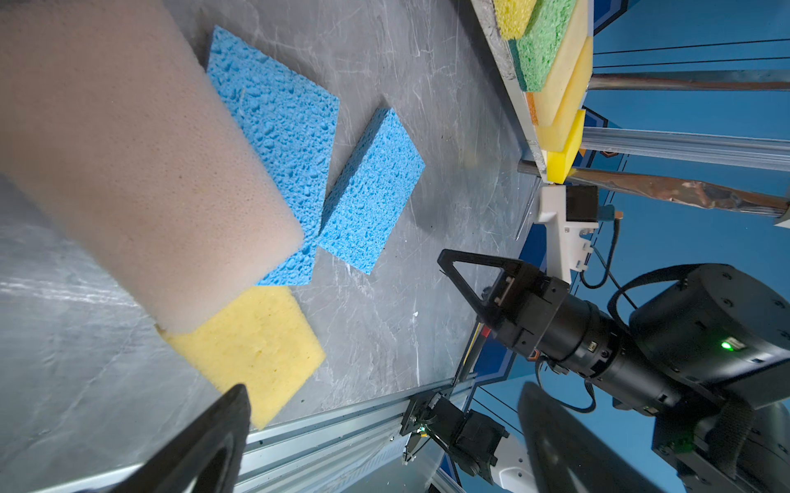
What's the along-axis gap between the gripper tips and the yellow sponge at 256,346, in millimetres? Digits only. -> 80
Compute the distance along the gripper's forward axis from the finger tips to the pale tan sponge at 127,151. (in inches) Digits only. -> 1.7
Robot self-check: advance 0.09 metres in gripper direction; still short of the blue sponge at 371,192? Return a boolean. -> true
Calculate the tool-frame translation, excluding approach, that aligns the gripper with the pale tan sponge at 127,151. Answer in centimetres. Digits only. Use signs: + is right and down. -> -9.3, -7.0
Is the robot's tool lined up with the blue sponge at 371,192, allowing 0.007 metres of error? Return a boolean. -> false
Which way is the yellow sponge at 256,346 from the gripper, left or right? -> left
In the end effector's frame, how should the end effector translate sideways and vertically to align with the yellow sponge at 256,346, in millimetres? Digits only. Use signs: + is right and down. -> -87, 58
